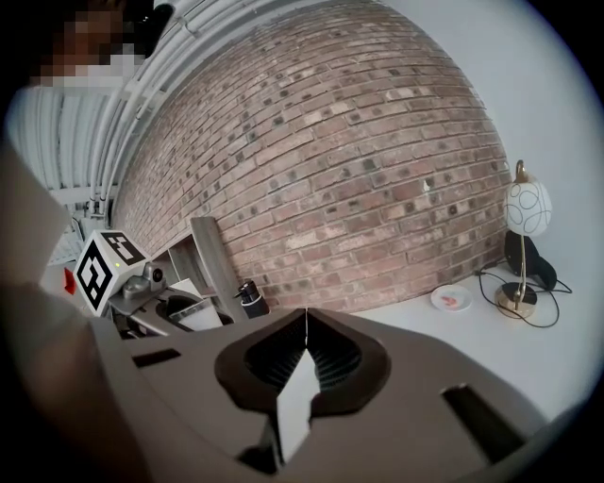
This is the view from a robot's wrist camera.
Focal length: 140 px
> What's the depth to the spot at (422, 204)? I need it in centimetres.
It's roughly 39.4 centimetres from the lens.
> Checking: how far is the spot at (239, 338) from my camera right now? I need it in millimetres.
It's 58 millimetres away.
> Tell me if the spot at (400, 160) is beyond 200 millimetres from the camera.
Yes.
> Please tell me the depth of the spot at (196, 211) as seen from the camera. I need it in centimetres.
Close to 62.9 centimetres.
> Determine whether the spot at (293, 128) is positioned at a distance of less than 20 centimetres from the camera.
No.
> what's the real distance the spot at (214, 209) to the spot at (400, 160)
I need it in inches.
Looks like 30.5 inches.
